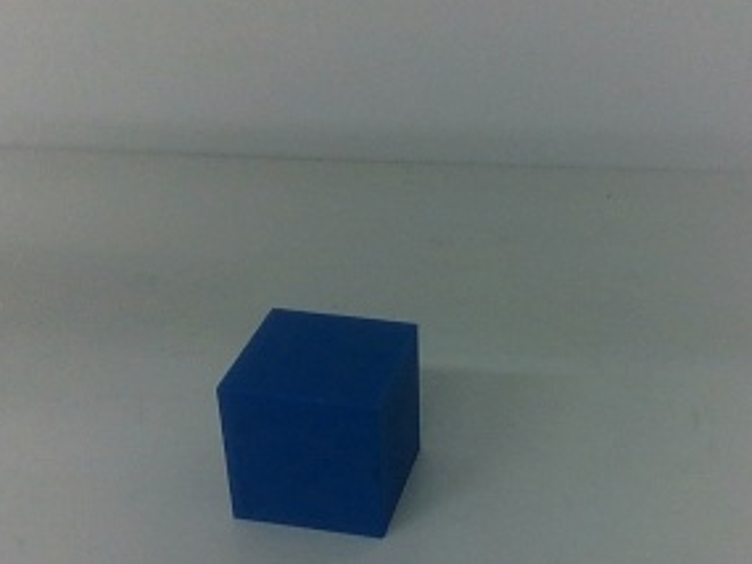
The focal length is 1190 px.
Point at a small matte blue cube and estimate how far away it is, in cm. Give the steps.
Position in the image: (317, 391)
Endpoints: (305, 526), (330, 314)
Apparent size = √((330 − 305)² + (526 − 314)²) = 213 px
True size ≈ 6.9 cm
Depth = focal length × true size / apparent size = 1190 × 6.9 / 213 = 38.5 cm
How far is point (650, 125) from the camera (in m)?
0.63
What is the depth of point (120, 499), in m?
0.40
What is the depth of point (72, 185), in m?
0.60
